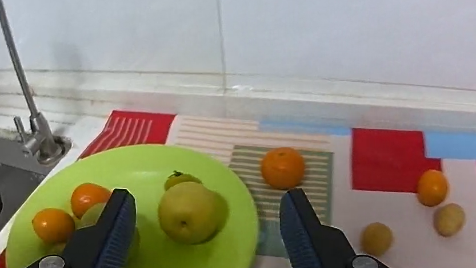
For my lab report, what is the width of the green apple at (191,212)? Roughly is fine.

about 5 cm

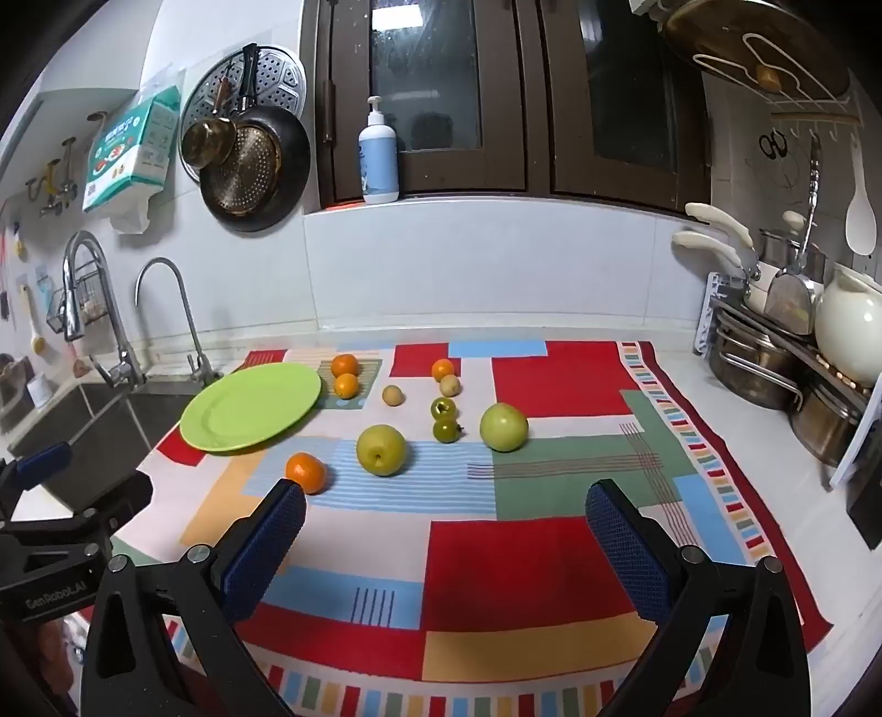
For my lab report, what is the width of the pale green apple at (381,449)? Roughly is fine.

about 5 cm

